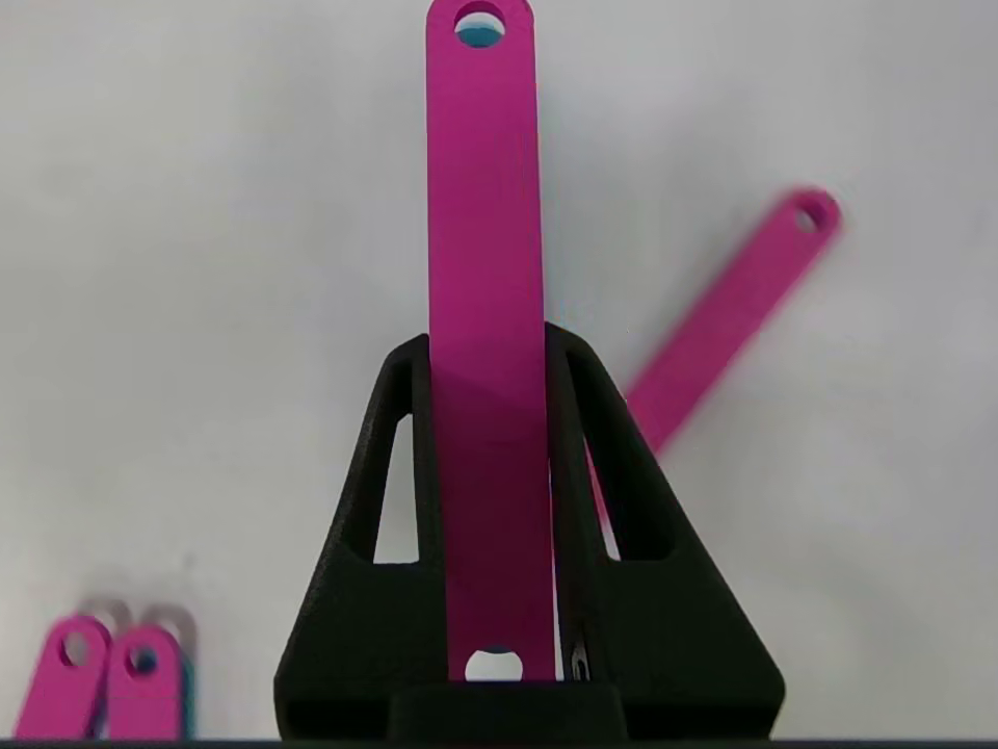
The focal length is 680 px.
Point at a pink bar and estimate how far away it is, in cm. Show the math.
Location: (483, 311)
Edge pixels: (429, 342), (544, 337)
Apparent size = sqrt((544 - 429)**2 + (342 - 337)**2) = 115 px
Actual size ~ 2.0 cm
Distance from the camera = focal length * actual size / apparent size = 680 * 2.0 / 115 = 11.8 cm
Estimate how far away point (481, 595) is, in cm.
11.8
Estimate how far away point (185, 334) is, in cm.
20.9
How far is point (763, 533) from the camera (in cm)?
18.4
